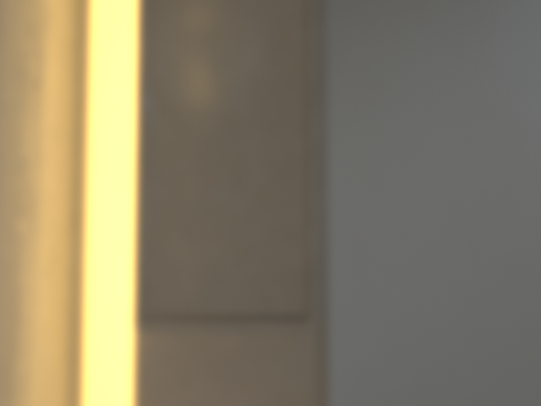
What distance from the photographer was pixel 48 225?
245 mm

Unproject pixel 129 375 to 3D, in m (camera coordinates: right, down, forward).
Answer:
(-0.06, 0.07, 0.24)

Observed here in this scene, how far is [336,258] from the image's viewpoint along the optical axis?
25 centimetres

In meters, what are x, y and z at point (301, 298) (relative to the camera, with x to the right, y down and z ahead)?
(0.01, 0.04, 0.25)

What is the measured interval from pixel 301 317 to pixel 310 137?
0.25 ft

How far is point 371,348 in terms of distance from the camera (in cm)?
25

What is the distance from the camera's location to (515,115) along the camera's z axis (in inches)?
9.7

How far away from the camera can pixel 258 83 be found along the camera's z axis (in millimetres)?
247

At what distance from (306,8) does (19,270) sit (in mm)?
165

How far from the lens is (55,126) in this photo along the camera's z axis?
0.25m

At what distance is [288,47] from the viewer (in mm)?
248

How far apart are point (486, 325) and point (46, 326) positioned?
0.60 feet

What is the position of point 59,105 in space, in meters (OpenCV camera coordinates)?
(-0.09, -0.04, 0.25)

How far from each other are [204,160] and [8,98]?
0.29ft

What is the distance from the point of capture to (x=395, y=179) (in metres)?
0.25

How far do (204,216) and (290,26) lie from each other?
0.09m

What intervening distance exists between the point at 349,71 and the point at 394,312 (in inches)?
4.1

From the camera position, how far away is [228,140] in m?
0.25
